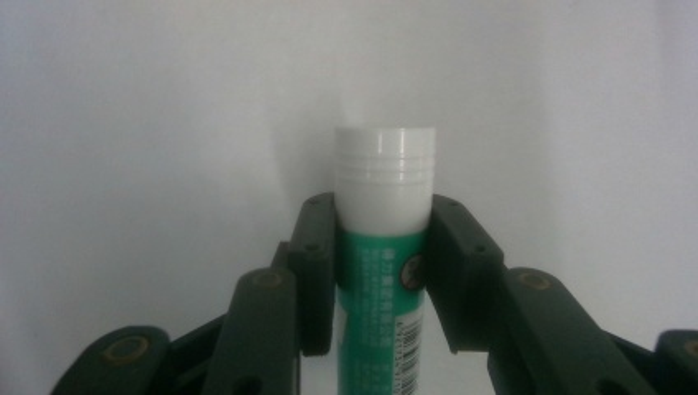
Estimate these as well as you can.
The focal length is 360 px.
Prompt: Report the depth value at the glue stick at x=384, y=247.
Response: 3 inches or so.

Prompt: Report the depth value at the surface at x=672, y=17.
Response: 6 inches or so.

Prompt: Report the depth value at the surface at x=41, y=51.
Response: 4 inches or so.

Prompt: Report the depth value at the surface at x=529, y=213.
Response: 6 inches or so.

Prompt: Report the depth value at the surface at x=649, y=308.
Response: 7 inches or so.

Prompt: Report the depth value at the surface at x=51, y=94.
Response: 4 inches or so.

